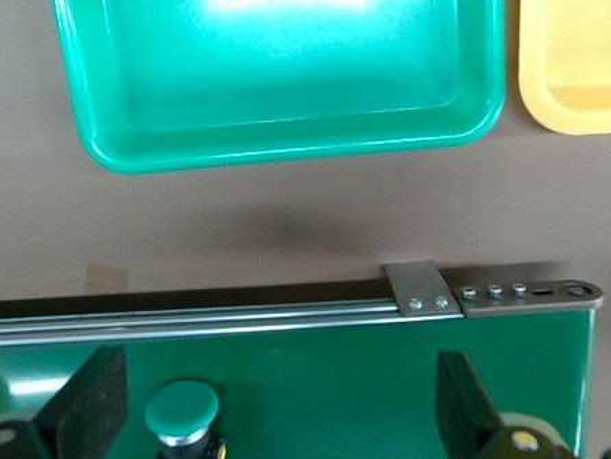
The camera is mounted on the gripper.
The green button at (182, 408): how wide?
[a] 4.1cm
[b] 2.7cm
a
